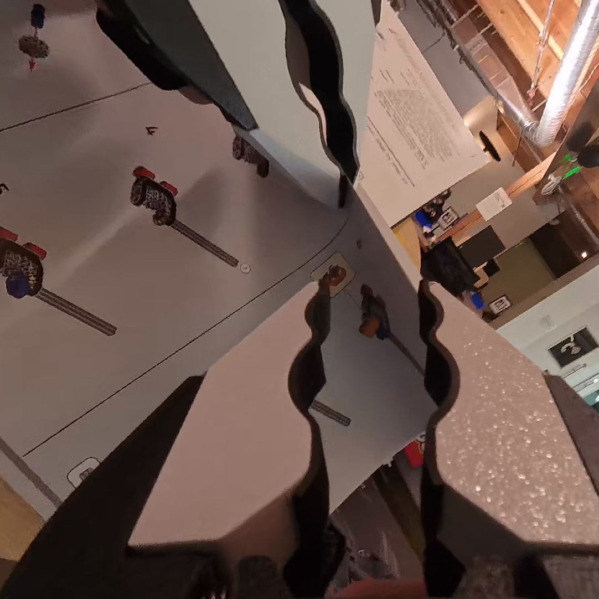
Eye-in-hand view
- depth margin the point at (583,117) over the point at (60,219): 346.2 centimeters.
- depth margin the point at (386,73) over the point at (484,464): 24.1 centimeters.
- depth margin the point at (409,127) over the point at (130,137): 8.7 centimeters.
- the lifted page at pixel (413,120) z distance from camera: 30.3 centimeters.
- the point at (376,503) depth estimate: 32.8 centimeters.
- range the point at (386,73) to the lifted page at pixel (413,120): 3.8 centimeters.
